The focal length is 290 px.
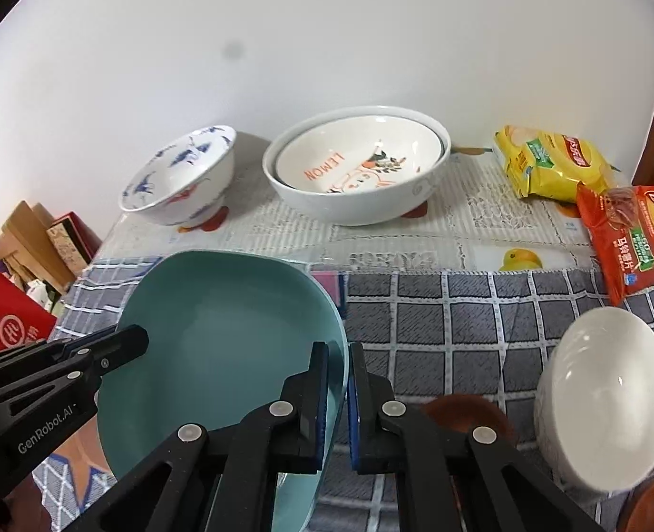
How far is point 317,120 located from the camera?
0.343 m

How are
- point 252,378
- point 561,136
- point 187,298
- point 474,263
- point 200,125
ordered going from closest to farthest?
point 252,378 → point 187,298 → point 474,263 → point 561,136 → point 200,125

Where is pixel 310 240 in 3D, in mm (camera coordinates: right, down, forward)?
(-17, -26, 298)

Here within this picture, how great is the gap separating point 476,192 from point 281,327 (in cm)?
27.1

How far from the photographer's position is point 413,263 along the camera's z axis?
24.3 cm

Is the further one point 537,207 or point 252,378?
point 537,207

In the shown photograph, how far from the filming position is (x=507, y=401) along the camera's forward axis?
0.160 metres

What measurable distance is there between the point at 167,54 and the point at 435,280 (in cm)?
45.5

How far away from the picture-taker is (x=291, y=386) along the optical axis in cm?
8.8

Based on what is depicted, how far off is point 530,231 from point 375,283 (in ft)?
0.575

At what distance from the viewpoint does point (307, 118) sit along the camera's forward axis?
370 millimetres

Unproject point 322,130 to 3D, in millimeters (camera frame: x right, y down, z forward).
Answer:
(-6, -171, 344)

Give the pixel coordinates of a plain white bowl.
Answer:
(611, 390)

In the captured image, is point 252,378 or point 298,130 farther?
point 298,130

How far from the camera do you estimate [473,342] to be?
0.632 feet

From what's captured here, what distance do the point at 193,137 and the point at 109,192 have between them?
11.56 inches

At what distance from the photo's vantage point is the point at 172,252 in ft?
1.107

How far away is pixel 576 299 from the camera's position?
0.608ft
